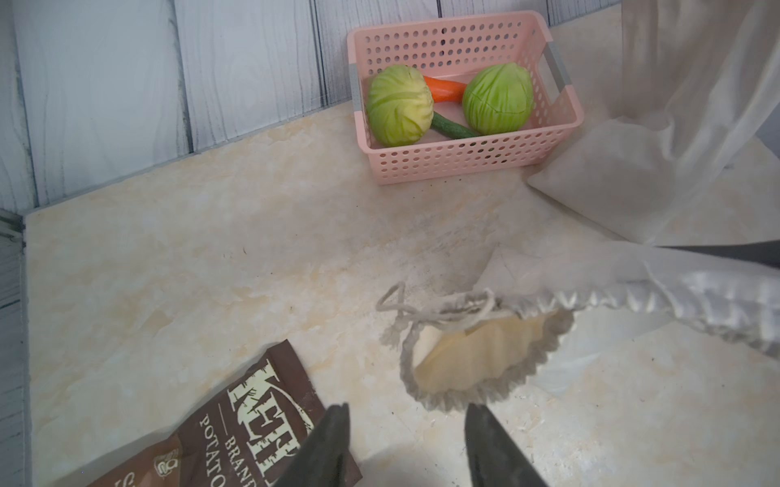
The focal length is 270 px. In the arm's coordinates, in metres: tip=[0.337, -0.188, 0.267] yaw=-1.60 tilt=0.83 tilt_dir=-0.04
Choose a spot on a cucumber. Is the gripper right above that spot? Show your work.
Cucumber: pixel (451, 129)
Where the gripper would land: (397, 380)
Gap right in the image ≈ 0.080 m
Gap up in the image ≈ 0.321 m
Image right, in the arm's axes = (cos(yaw), sin(yaw)) = (cos(-1.60), sin(-1.60)) = (-0.029, -1.000)
Image up, in the arm's axes = (-sin(yaw), cos(yaw)) = (1.000, -0.029)
Move = gap right × image right + gap up × image up = 0.080 × (-0.029, -1.000) + 0.321 × (1.000, -0.029) = (0.319, -0.089) m
Goal = tip + move = (0.337, -0.188) + (0.319, -0.089) = (0.656, -0.277) m
Distance to move = √(0.319² + (-0.089)²) = 0.331 m
Lined up (within 0.02 m)? 0.331 ≥ 0.02, so no
